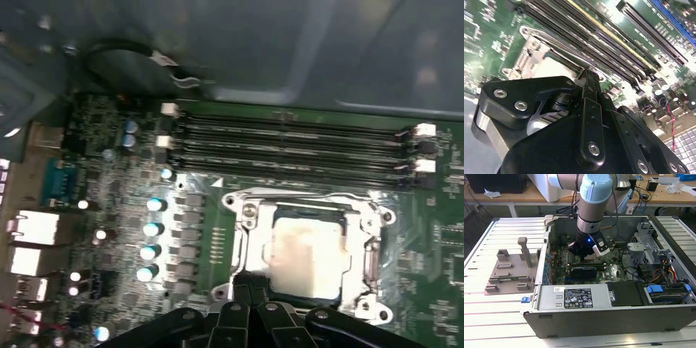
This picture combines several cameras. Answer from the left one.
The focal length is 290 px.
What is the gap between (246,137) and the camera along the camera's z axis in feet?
0.603

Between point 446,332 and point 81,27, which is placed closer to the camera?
point 81,27

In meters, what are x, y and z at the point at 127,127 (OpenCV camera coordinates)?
(-0.066, -0.032, 0.183)

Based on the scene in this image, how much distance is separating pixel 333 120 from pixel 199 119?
0.085m

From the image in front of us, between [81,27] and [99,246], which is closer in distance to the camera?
[81,27]

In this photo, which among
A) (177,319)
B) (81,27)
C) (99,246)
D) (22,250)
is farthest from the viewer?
(99,246)

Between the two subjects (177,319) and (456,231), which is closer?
(177,319)

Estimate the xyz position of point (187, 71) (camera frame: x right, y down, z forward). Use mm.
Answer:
(-25, -61, 164)

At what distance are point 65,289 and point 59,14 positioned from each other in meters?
0.151

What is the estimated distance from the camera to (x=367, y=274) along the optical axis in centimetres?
16.4

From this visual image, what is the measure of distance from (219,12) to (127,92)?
9.9 centimetres

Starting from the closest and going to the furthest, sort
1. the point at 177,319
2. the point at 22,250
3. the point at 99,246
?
the point at 177,319 < the point at 22,250 < the point at 99,246

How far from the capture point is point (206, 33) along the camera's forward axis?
0.421 feet

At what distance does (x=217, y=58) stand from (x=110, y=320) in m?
0.166

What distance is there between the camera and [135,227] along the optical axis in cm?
18.1

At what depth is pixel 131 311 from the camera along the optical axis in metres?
0.175

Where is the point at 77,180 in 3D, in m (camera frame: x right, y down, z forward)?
(-0.101, 0.001, 0.188)

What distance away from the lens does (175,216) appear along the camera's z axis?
0.590 feet

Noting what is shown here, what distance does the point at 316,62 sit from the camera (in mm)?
137

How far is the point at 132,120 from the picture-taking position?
0.632 feet

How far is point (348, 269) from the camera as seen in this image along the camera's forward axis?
0.164m

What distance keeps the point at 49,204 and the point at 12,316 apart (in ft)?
0.214

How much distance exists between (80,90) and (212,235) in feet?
0.435
